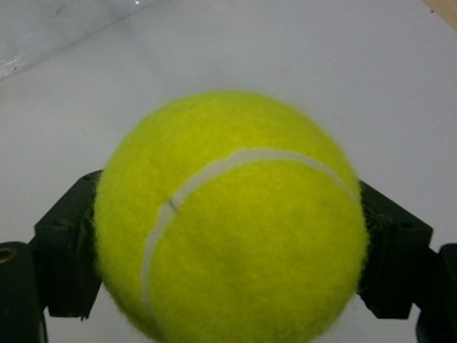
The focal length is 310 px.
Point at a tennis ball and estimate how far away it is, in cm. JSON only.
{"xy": [232, 236], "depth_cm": 5.5}
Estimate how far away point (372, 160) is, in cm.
22.2
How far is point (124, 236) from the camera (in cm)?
6.2
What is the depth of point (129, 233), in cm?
6.1
